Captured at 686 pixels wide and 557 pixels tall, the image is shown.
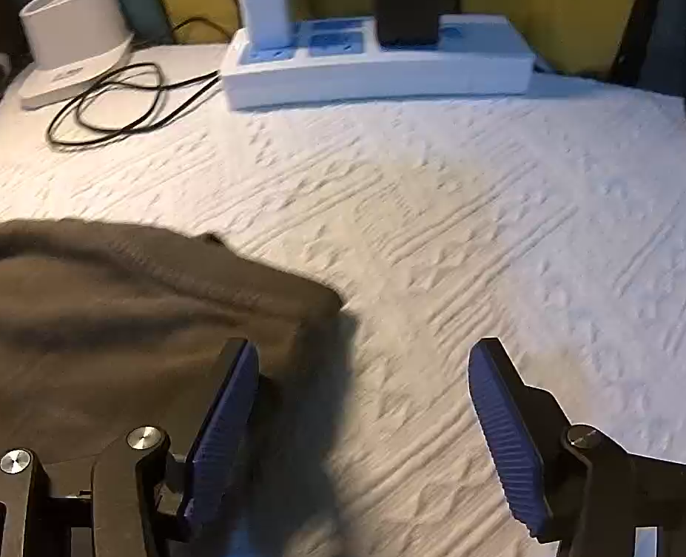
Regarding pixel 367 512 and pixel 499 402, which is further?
pixel 367 512

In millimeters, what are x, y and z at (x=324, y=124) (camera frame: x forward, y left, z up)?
(237, 10, 83)

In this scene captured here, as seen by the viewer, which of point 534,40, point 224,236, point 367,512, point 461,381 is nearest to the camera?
point 367,512

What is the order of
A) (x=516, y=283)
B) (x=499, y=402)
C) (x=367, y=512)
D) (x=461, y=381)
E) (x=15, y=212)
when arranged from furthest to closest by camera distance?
(x=15, y=212), (x=516, y=283), (x=461, y=381), (x=367, y=512), (x=499, y=402)

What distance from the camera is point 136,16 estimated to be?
313 millimetres

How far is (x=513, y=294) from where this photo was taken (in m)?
0.162

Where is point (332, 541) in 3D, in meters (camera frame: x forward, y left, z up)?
(0.118, 0.004, -0.078)

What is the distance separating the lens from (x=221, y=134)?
0.786 feet

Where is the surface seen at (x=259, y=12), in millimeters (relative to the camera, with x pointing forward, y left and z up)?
(227, 50, 151)

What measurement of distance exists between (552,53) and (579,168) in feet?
0.349

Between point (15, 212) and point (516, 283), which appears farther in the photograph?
point (15, 212)

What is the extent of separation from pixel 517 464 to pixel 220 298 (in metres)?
0.113

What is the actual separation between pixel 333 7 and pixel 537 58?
14.1 centimetres

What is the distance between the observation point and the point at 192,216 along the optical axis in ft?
0.665

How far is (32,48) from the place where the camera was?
29.2cm

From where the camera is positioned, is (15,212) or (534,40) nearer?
(15,212)

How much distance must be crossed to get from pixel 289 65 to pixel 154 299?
0.152 m

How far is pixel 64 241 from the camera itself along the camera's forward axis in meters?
0.165

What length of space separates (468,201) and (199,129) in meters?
0.158

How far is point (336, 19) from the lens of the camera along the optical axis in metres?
0.264

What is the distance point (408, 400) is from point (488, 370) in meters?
0.048

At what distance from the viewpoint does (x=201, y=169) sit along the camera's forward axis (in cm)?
22.2

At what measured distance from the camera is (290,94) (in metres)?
0.245
